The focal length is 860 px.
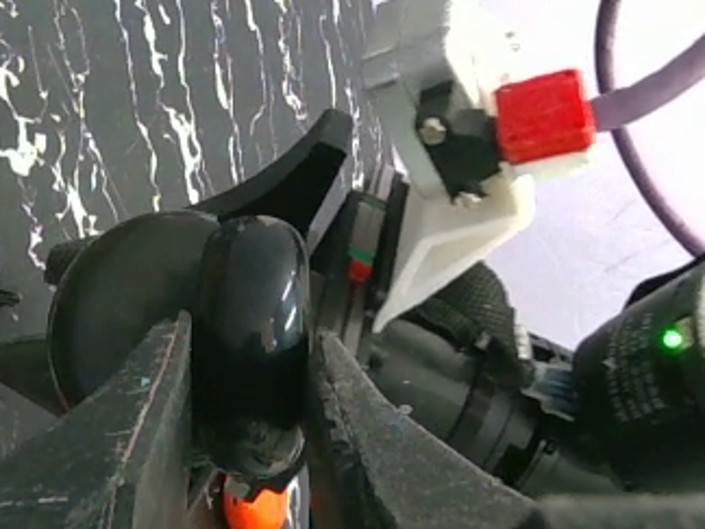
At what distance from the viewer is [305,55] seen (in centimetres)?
61.1

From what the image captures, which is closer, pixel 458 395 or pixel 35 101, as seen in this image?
pixel 458 395

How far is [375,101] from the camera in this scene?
0.648 feet

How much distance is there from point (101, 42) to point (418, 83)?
219 mm

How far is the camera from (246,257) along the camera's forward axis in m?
0.14

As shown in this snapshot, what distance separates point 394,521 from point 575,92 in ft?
0.42

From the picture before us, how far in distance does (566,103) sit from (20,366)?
0.574 feet

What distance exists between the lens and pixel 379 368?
0.785ft

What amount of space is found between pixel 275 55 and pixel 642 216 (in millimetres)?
403

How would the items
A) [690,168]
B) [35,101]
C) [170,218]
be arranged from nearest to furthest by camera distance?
[170,218] < [35,101] < [690,168]

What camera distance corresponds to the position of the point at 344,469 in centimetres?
9.2

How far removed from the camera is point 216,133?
18.30 inches

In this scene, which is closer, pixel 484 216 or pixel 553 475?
pixel 484 216

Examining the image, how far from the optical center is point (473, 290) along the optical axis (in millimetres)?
239

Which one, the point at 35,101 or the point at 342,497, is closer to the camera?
the point at 342,497

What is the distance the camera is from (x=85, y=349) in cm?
15.3

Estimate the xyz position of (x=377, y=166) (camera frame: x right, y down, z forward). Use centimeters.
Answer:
(2.1, -8.7, 75.8)

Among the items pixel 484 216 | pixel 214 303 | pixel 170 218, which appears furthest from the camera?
pixel 484 216

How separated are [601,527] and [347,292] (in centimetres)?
18.5

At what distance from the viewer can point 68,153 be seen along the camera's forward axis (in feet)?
1.11

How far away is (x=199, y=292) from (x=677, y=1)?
0.71m

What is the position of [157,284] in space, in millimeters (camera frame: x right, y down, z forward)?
(-36, 4, 155)

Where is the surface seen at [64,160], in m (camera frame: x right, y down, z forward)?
(-0.117, -0.042, 0.334)
